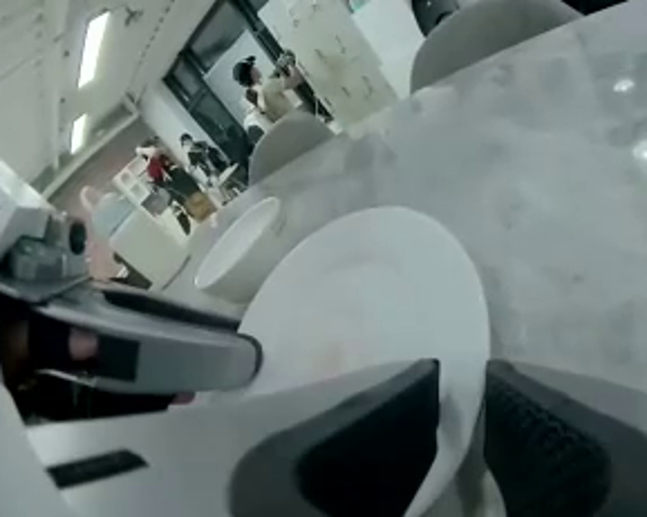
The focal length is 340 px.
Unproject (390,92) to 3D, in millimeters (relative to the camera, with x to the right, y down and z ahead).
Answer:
(535, -1512, 2852)

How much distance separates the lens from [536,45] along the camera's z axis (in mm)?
283

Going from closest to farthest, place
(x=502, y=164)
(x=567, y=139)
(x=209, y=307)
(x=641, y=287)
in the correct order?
(x=641, y=287)
(x=567, y=139)
(x=502, y=164)
(x=209, y=307)

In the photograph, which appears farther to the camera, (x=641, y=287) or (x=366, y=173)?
(x=366, y=173)

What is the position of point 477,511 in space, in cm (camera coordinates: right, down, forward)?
(4.1, 8.5, 9.3)

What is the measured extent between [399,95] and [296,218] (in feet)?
9.454

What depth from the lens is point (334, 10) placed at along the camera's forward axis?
2529 millimetres

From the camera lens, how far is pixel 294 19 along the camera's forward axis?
2.812 meters

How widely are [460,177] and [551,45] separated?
22.2cm

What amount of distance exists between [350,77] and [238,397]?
10.858 feet

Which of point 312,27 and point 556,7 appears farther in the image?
point 312,27

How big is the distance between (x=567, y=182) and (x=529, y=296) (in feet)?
0.238

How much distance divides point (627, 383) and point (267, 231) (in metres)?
0.245

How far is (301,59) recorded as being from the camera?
314.5cm

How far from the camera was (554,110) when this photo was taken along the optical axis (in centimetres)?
18.6

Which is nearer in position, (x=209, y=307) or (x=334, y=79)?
(x=209, y=307)

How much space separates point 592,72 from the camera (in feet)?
0.585

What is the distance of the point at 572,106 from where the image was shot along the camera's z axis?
17.4 centimetres

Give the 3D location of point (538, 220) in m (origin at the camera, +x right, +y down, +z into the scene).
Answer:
(0.104, -0.017, 0.143)

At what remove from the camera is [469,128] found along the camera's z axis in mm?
257

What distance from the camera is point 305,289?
0.181m

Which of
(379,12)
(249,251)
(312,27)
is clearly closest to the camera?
(249,251)
